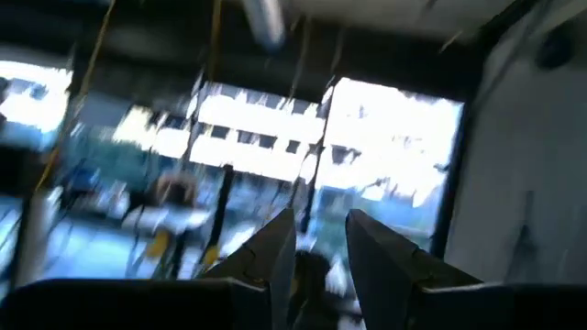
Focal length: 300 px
Input: how far apart the spot at pixel 7,157 and the spot at pixel 210,133
Measure in meters. Just the number.
Output: 1.68
Input: Would you say the spot at pixel 7,157 sits under 5 m away from the camera?
Output: Yes
Input: The spot at pixel 190,105 is how far from the camera, in meters? Just the number.
Output: 3.29
Input: In three-dimensional space, how far apart are the spot at pixel 11,214 and the spot at pixel 190,105, in meters? Just the number.
Output: 1.96
Input: quick q: the spot at pixel 11,214 under 6 m from the cam?
Output: Yes
Input: Is the spot at pixel 294,82 more than 8 m from where the picture was taken?
Output: No
Input: Can you tell if the spot at pixel 210,133 is more than 6 m away from the camera?
Output: No
